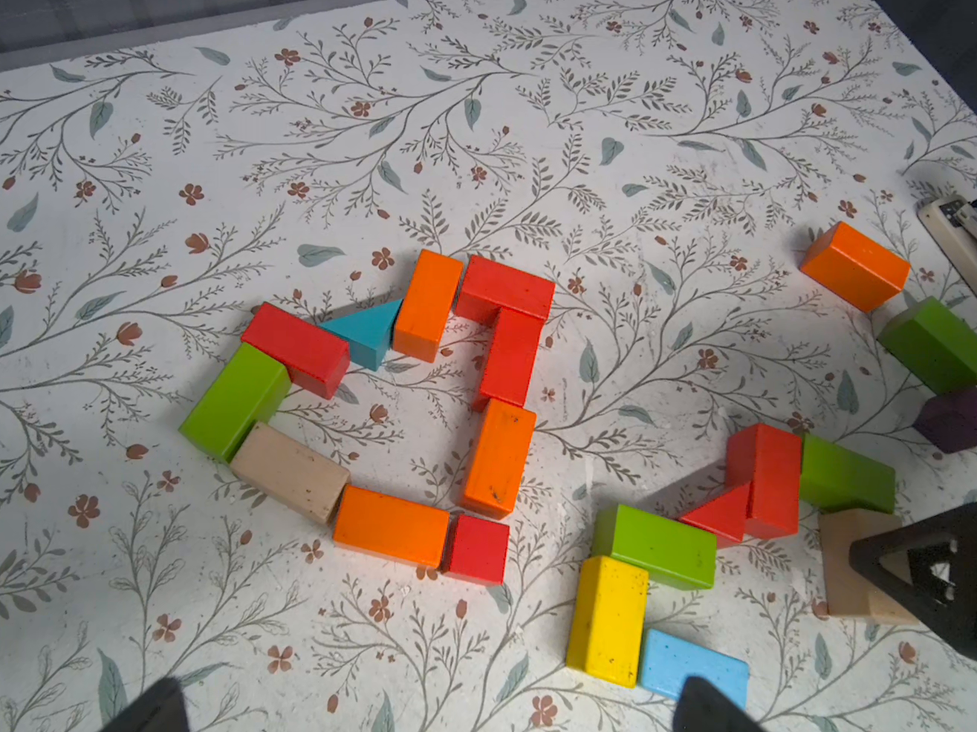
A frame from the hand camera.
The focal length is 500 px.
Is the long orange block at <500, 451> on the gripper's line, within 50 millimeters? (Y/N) N
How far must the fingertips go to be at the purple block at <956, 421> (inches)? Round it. 17 inches
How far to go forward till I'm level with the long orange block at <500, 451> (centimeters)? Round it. 19 centimeters
